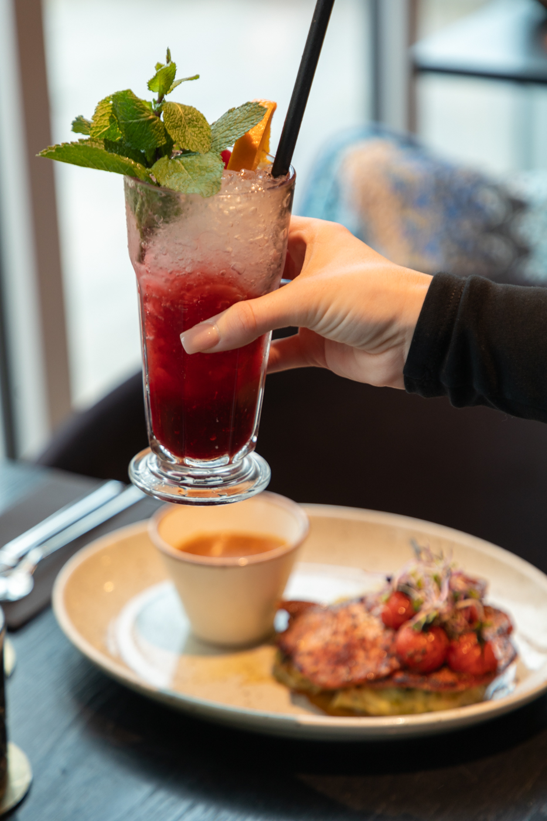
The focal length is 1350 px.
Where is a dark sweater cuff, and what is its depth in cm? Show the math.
Location: (432, 336)
Opposite edges: (420, 395), (449, 273)
Size in the image = √((449 - 420)² + (395 - 273)²) = 125 px
Actual size ≈ 6.0 cm
Depth = focal length · actual size / size in the image = 1350 · 6.0 / 125 = 64.8 cm
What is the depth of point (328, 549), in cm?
94.0
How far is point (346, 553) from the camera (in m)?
0.936
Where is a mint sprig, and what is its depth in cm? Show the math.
Location: (157, 137)
Opposite edges: (40, 152), (262, 117)
Size in the image = √((262 - 40)² + (152 - 117)²) = 225 px
Actual size ≈ 9.5 cm
Depth = focal length · actual size / size in the image = 1350 · 9.5 / 225 = 57.0 cm
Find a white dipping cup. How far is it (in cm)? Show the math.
Location: (231, 579)
Opposite edges: (216, 643), (245, 500)
Size in the image = √((245 - 216)² + (643 - 500)²) = 146 px
Actual size ≈ 8.7 cm
Depth = focal length · actual size / size in the image = 1350 · 8.7 / 146 = 80.4 cm
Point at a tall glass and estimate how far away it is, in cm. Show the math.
Location: (194, 292)
Opposite edges: (194, 502), (226, 174)
Size in the image = √((226 - 194)² + (502 - 174)²) = 330 px
Actual size ≈ 15.2 cm
Depth = focal length · actual size / size in the image = 1350 · 15.2 / 330 = 62.2 cm
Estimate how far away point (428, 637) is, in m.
0.746
